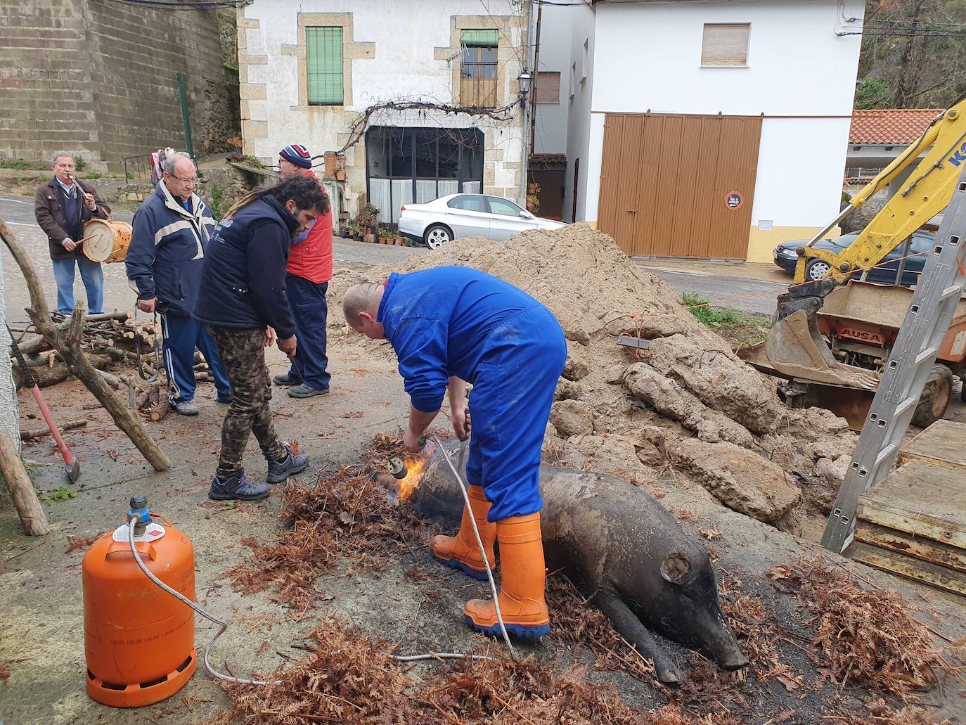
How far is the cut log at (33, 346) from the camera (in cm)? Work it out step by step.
Endpoints: (19, 349), (47, 342)
Actual span ≈ 16.9 cm
Span in the image = √((47 − 19)² + (349 − 342)²) = 29 px
Focal length ≈ 650 px
Distance from the camera = focal length × actual span ÷ span in the image = 650 × 16.9 ÷ 29 = 378.8 cm
